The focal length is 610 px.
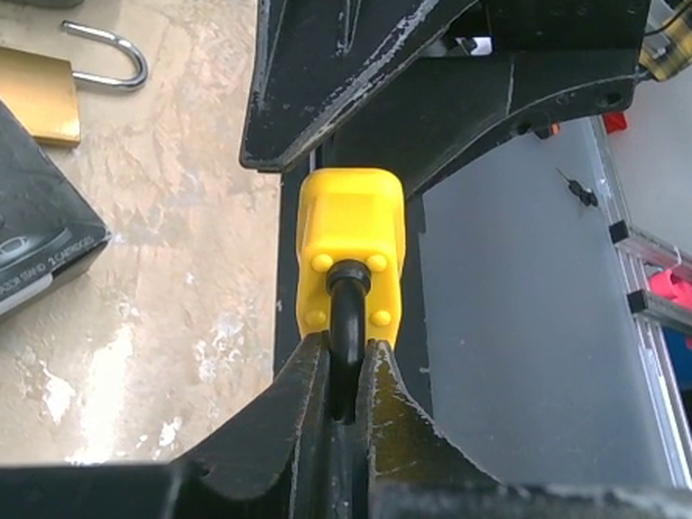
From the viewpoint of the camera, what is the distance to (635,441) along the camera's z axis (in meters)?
0.700

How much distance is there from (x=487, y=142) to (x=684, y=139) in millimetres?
2748

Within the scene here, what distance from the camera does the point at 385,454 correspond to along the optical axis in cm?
7.8

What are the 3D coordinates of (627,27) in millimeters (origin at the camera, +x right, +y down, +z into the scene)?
(89, -74, 185)

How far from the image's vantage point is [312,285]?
14.7cm

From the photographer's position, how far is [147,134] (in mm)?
467

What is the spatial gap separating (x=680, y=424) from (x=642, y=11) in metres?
0.731

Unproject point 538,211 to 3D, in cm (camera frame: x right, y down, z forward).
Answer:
(24.9, -6.2, 76.9)

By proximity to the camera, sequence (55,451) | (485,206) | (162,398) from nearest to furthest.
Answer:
(55,451), (162,398), (485,206)

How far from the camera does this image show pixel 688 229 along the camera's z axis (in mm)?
2433

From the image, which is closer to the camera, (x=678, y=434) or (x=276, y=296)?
(x=276, y=296)

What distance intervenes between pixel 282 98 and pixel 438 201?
1.658 ft

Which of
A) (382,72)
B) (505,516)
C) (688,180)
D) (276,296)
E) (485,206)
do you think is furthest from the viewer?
(688,180)

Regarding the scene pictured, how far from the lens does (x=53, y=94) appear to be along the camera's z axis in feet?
1.355

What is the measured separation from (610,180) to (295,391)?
969 millimetres

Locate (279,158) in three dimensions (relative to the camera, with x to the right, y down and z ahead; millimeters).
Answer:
(-16, -25, 151)

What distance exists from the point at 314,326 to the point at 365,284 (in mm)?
18

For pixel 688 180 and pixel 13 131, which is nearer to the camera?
pixel 13 131

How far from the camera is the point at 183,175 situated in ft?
1.549

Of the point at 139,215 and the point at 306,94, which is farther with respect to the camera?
the point at 139,215

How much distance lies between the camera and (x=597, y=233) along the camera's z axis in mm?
853

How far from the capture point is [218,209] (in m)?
0.479

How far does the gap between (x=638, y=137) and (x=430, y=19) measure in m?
2.886
